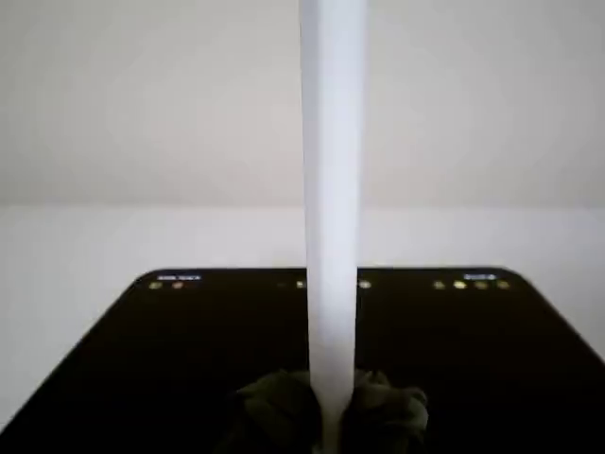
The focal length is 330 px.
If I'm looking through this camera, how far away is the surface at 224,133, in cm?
27.6 centimetres
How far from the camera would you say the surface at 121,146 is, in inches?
11.4 inches
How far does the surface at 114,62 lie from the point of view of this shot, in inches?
10.4 inches
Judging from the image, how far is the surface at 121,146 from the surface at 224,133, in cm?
9.4 centimetres
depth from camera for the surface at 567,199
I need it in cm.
26.0 centimetres
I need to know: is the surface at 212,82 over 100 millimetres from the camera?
Yes
